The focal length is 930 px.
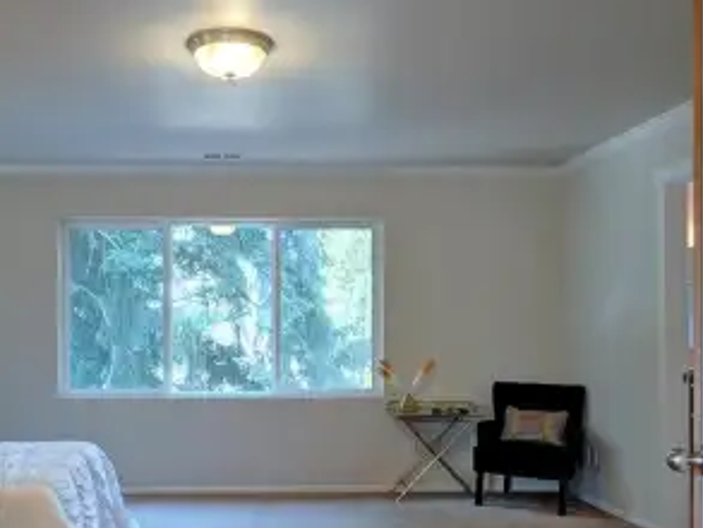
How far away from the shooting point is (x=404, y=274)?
21.4 feet

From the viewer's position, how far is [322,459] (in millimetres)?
6330

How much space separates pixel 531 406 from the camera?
20.2ft

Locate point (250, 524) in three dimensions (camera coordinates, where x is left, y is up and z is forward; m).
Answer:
(0.59, -1.51, 5.25)

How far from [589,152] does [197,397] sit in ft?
9.83

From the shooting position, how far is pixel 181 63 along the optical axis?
12.9 ft

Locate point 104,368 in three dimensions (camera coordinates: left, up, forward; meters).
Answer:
(1.73, -0.72, 6.29)

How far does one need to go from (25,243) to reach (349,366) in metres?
2.39

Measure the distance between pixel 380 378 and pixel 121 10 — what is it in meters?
3.76

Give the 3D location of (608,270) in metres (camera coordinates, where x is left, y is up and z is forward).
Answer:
(-1.56, -0.05, 5.95)

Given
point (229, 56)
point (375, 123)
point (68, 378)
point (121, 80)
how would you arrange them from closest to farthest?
point (229, 56) → point (121, 80) → point (375, 123) → point (68, 378)

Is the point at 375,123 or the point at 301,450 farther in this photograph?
the point at 301,450

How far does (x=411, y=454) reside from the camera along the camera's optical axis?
6413mm

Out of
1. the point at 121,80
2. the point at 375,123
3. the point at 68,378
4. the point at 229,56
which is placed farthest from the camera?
the point at 68,378

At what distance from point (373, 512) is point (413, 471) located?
0.77 meters

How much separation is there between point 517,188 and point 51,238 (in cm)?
322

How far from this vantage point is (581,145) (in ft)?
19.4

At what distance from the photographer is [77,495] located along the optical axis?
3.34 meters

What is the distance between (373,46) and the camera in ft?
12.4

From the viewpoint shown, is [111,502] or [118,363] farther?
[118,363]

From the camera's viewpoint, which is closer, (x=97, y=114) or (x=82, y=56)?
(x=82, y=56)

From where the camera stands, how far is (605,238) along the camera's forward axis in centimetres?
599

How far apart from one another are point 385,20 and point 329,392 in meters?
3.43
